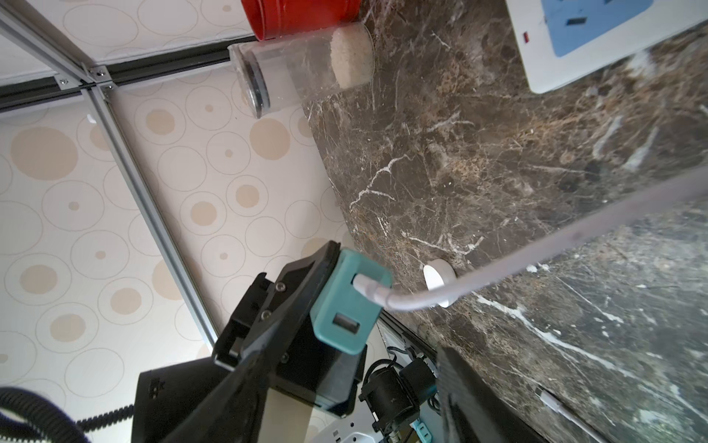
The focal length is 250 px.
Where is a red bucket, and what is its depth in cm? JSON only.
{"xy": [276, 17], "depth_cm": 25.2}
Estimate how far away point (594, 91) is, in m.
0.139
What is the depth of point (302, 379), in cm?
15.4
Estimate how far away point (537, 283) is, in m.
0.218
